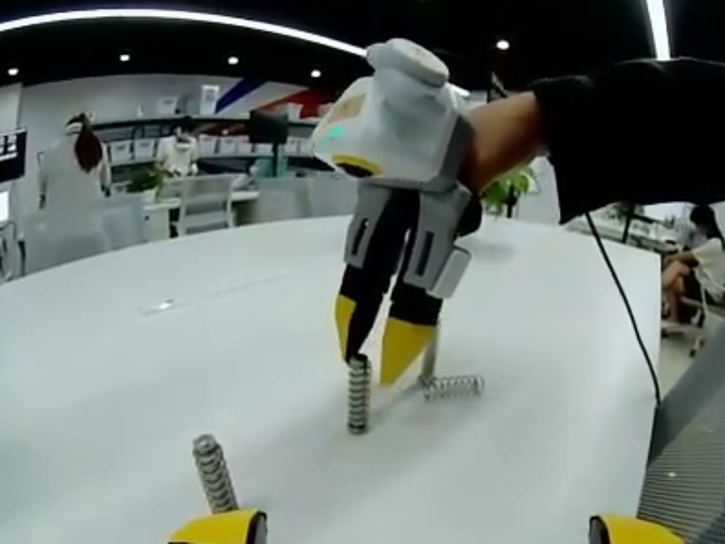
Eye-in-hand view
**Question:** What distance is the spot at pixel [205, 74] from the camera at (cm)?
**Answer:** Approximately 503 centimetres.

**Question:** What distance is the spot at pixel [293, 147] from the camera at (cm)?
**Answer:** Approximately 590 centimetres.

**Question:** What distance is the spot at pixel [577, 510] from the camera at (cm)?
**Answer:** Approximately 17 centimetres.

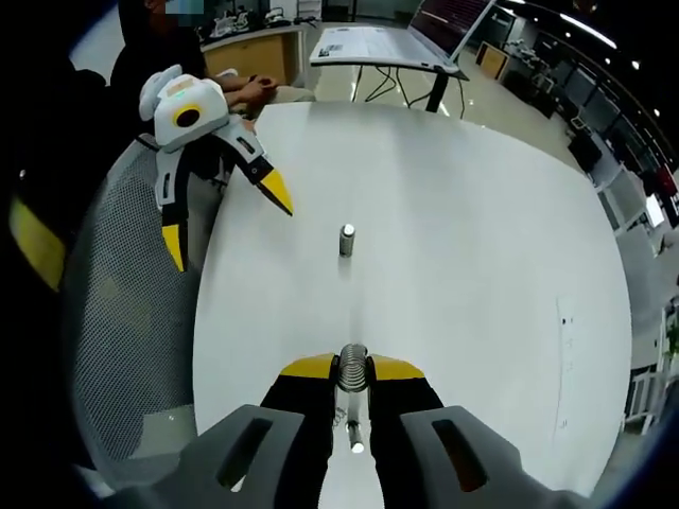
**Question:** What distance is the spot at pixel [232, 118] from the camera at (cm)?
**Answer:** Approximately 18 centimetres.

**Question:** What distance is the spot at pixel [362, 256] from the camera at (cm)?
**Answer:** Approximately 28 centimetres.

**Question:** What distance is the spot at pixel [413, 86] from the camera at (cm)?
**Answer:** Approximately 199 centimetres.

